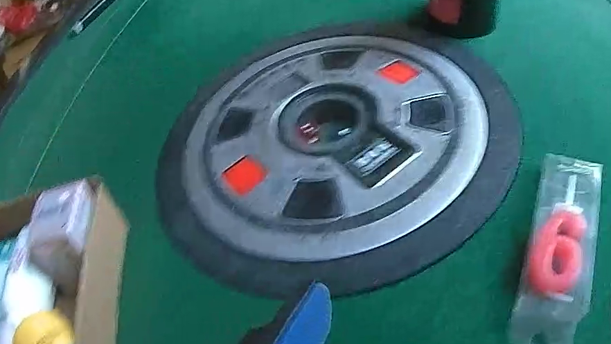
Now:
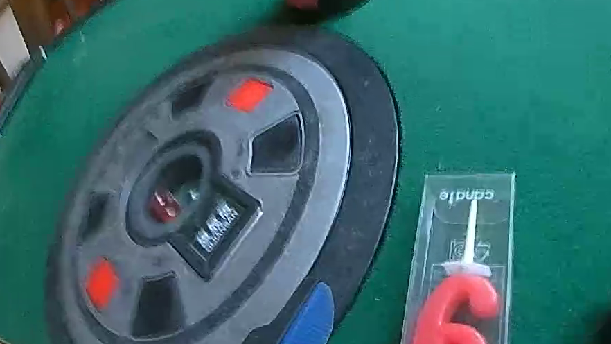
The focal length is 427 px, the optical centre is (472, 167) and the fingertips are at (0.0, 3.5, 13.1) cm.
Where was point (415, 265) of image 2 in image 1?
[540, 201]
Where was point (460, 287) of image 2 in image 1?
[566, 217]
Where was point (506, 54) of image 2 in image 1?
[588, 98]
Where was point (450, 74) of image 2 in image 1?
[553, 101]
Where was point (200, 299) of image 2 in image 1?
[360, 200]
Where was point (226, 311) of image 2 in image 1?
[384, 211]
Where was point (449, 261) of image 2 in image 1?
[562, 203]
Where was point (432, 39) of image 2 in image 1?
[537, 74]
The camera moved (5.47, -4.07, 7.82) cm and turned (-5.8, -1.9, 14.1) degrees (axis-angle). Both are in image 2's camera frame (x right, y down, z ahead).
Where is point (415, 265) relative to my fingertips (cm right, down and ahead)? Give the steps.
Same point in image 1: (540, 201)
Lens distortion: small
With the camera's turn undone = (540, 201) rotated by (5.8, 1.9, -14.1) degrees = (555, 139)
Shift in x = 555 - 415 = 140 px
Pixels from centre = 555 - 472 = 83 px
Depth = (focal length * move right - pixels from centre * move ahead) / shift = (427 * 5.47 - 83 * 7.82) / 140 = (2335.69 - 649.06) / 140 = 1686.63 / 140 = 12.0 cm
Right of the camera = (x - centre x) * depth / focal length = (415 - 472) * 12.0 / 427 = -1.6 cm
Down from the camera = (y - centre y) * depth / focal length = (265 - 167) * 12.0 / 427 = 2.8 cm
From the fingertips = (right, down, depth) - fingertips = (-1.6, 2.8, 12.0) - (0.0, 3.5, 13.1) = (-1.6, -0.7, -1.1) cm
Would the fingertips close on that exact spot? yes
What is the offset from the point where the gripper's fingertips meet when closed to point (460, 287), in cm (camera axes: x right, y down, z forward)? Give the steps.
Same point in image 1: (566, 217)
Lens distortion: small
With the camera's turn undone = (566, 217) rotated by (5.8, 1.9, -14.1) degrees = (585, 148)
Shift in y = 148 - 287 = -139 px
Pixels from centre = 148 - 167 = -19 px
Depth = (focal length * move down - pixels from centre * move ahead) / shift = (427 * (-4.07) - (-19) * 7.82) / (-139) = (-1737.89 - (-148.58)) / (-139) = -1589.31 / (-139) = 11.4 cm
Right of the camera = (x - centre x) * depth / focal length = (460 - 472) * 11.4 / 427 = -0.3 cm
Down from the camera = (y - centre y) * depth / focal length = (287 - 167) * 11.4 / 427 = 3.2 cm
From the fingertips = (right, down, depth) - fingertips = (-0.3, 3.2, 11.4) - (0.0, 3.5, 13.1) = (-0.3, -0.3, -1.7) cm
Would the fingertips close on that exact spot? yes
